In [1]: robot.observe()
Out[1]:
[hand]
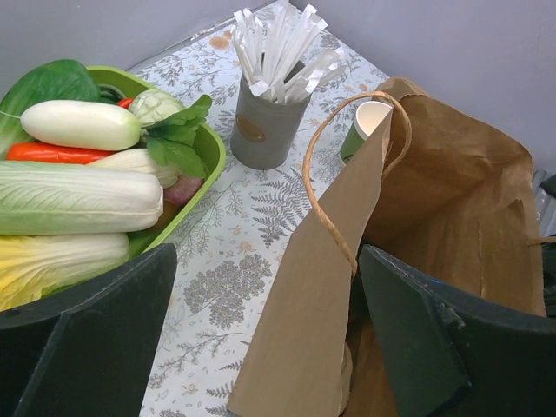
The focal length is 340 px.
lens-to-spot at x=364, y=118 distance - 54.5 centimeters
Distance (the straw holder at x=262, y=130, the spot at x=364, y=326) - 30.7 centimeters
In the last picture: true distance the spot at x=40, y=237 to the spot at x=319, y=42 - 69.2 centimeters
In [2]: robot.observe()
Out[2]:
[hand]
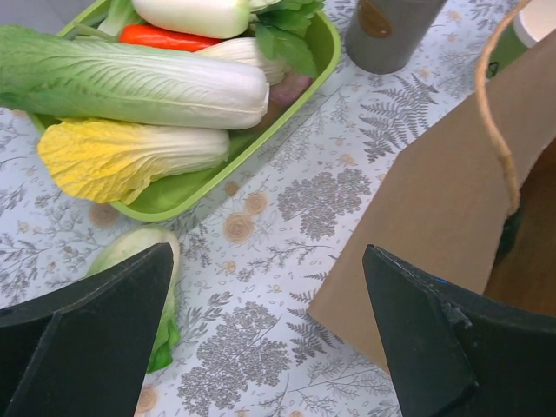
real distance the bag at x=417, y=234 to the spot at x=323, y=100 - 30.2 centimeters
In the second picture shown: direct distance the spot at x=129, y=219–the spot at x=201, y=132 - 16.2 centimeters
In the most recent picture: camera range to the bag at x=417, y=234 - 25.4 centimeters
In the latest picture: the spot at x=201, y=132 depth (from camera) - 39.4 centimeters
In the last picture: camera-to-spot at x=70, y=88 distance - 33.5 centimeters
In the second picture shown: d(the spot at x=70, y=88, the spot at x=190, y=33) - 15.0 centimeters
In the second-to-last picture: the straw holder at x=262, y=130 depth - 50.2 centimeters
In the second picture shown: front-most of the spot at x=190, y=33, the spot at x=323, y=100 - The spot at x=190, y=33
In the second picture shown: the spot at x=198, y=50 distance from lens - 39.9 centimeters
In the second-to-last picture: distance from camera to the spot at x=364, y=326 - 44.6 centimeters
